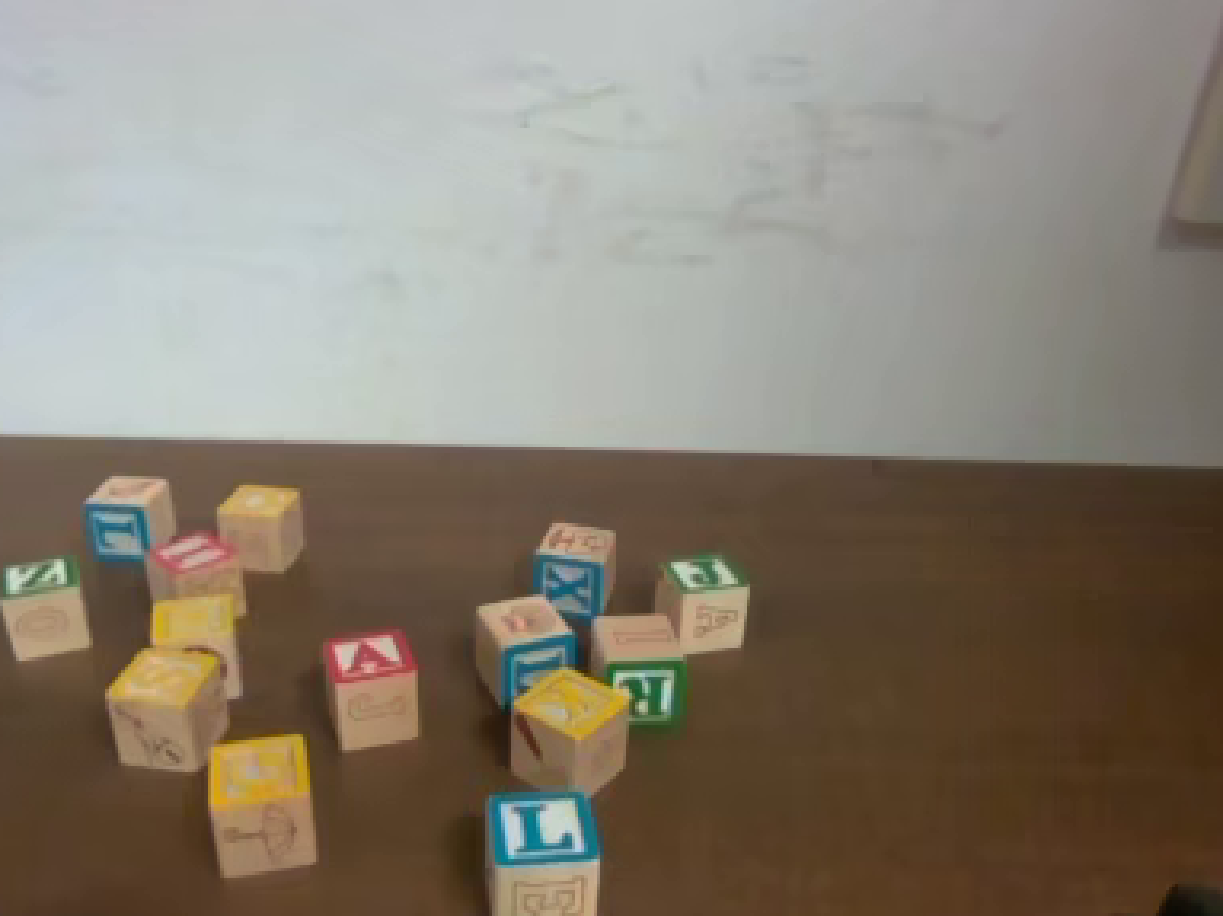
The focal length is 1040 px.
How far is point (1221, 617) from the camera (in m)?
0.471
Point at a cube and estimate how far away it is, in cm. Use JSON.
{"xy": [538, 825], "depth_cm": 30.2}
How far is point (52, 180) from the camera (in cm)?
56.1
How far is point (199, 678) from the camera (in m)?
0.363
